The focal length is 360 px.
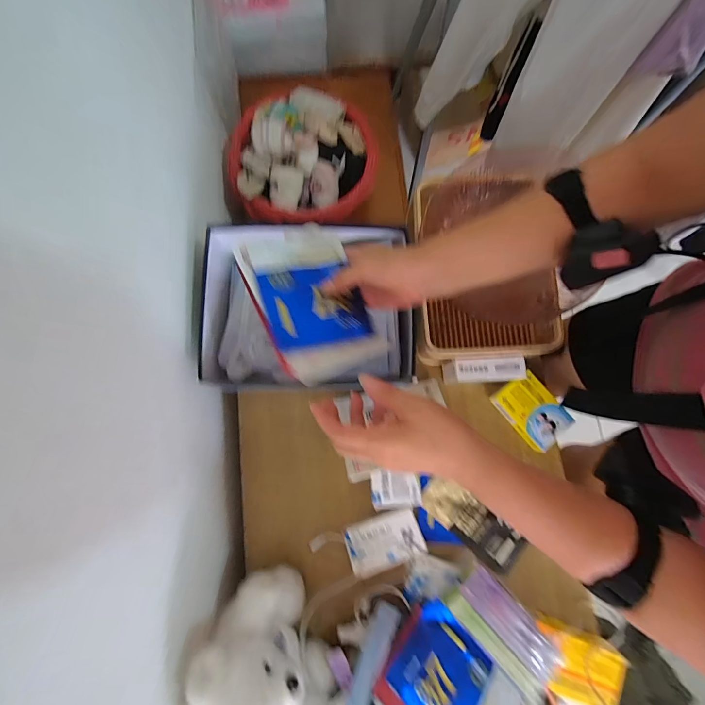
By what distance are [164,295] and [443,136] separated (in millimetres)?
1018

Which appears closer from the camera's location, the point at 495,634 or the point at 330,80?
the point at 495,634

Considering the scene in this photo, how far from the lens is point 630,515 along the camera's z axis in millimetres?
273

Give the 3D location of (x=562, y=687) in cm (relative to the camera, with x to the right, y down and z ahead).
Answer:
(27.8, 44.4, 47.2)

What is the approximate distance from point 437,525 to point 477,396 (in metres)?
0.21

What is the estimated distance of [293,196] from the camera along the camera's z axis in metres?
0.66

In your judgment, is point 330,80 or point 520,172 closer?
point 520,172

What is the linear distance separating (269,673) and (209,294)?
460mm

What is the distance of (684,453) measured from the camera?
1.095ft

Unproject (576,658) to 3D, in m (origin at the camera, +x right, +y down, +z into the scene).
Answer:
(0.297, 0.407, 0.473)

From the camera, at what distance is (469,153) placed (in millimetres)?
1249

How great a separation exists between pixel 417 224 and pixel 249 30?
58.5cm

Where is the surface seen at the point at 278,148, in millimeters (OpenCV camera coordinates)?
(-136, -377, 658)

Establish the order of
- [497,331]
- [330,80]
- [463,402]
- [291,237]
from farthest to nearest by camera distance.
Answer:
[330,80]
[463,402]
[497,331]
[291,237]

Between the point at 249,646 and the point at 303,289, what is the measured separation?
1.309 feet

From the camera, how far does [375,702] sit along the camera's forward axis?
412mm

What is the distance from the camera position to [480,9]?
686mm

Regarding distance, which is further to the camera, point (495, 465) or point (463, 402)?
point (463, 402)

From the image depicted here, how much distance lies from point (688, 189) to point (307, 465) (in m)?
0.55

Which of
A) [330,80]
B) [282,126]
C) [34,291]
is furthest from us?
[330,80]

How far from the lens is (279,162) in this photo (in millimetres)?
667

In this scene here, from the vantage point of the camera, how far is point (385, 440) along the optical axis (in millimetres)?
302

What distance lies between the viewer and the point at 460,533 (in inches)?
20.91
